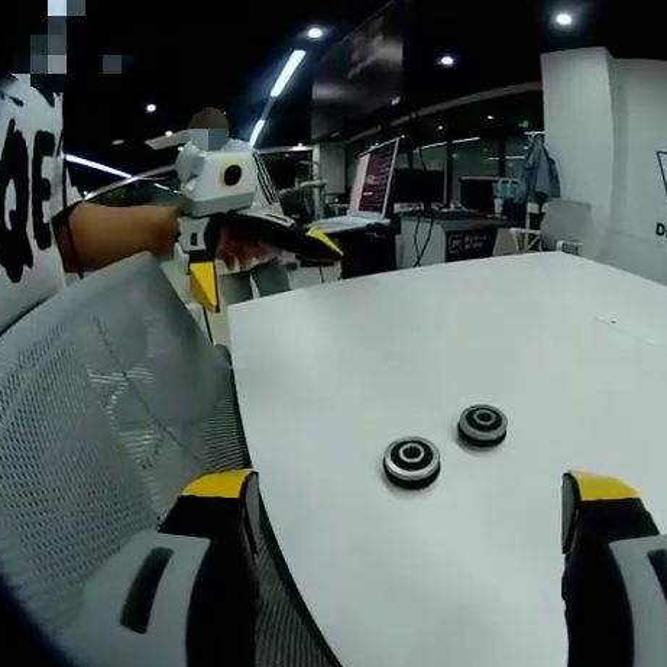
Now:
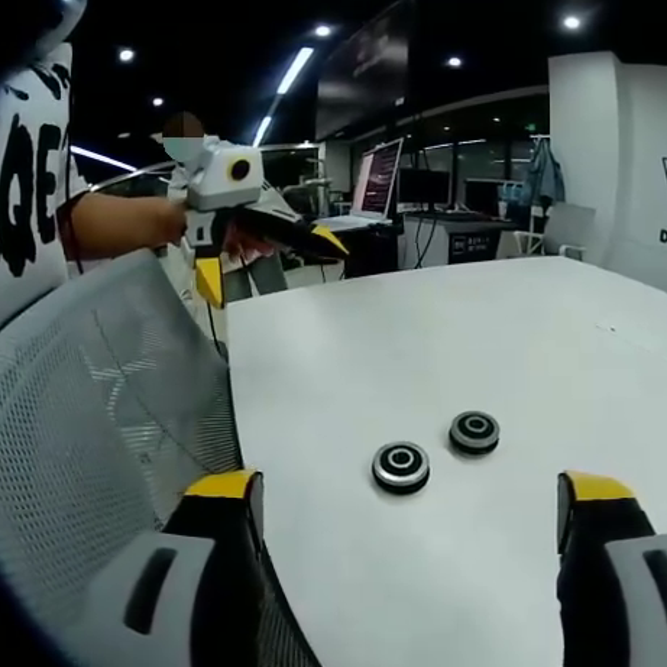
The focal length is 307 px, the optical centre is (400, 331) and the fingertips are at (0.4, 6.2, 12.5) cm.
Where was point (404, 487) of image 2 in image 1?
[415, 481]
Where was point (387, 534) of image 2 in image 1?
[397, 530]
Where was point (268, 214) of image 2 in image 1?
[261, 219]
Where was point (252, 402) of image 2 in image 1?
[256, 405]
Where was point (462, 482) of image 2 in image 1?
[471, 475]
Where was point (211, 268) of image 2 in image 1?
[206, 272]
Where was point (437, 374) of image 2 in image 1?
[441, 369]
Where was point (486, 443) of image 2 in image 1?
[494, 436]
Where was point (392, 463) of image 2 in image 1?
[403, 458]
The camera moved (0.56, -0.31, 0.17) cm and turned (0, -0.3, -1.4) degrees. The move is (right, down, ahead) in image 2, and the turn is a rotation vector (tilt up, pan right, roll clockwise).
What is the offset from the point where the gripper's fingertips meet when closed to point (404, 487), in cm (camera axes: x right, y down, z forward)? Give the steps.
In image 1: (415, 481)
Lens distortion: too large to triangulate
Estimated depth ≈ 20.0 cm
Right of the camera ≈ 0.3 cm
Down from the camera ≈ 11.2 cm
Offset = (right, down, depth) − fingertips = (0.3, 11.2, 20.0) − (0.4, 6.2, 12.5) = (-0.1, 5.0, 7.5) cm
If I closed now, would that point be between the fingertips? no
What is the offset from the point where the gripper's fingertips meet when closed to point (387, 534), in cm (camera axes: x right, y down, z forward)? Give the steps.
In image 1: (397, 530)
Lens distortion: too large to triangulate
Estimated depth ≈ 17.5 cm
Right of the camera ≈ -0.9 cm
Down from the camera ≈ 13.8 cm
Offset = (right, down, depth) − fingertips = (-0.9, 13.8, 17.5) − (0.4, 6.2, 12.5) = (-1.3, 7.6, 5.0) cm
If I closed now, would that point be between the fingertips? no
